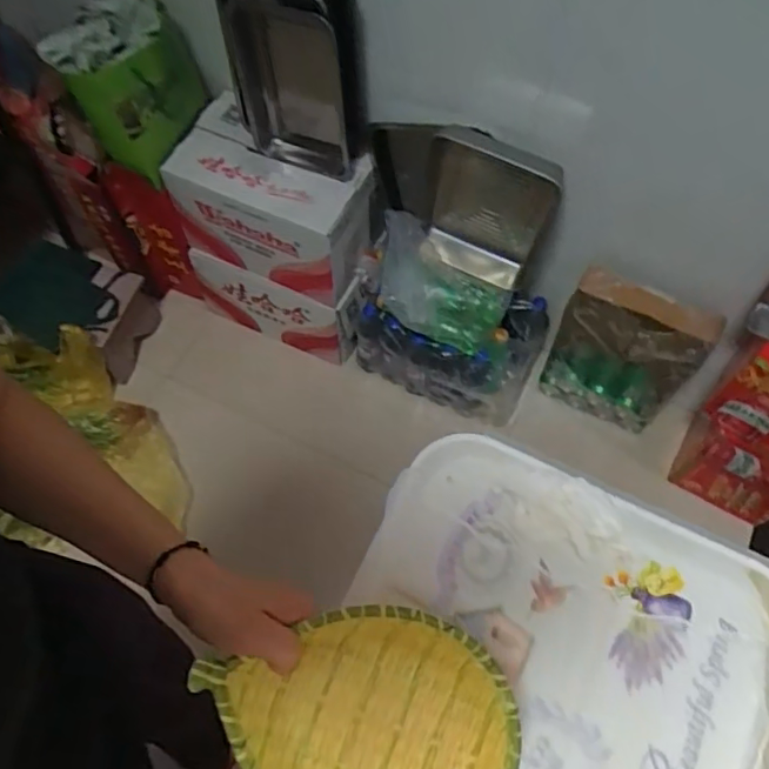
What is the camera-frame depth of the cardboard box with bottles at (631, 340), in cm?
137.1
